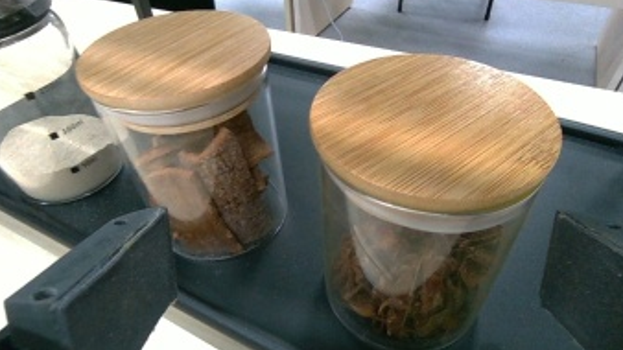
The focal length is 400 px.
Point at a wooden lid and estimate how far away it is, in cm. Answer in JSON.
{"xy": [437, 133], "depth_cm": 10.6}
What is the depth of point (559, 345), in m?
0.153
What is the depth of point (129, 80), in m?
0.127
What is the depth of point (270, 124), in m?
0.164
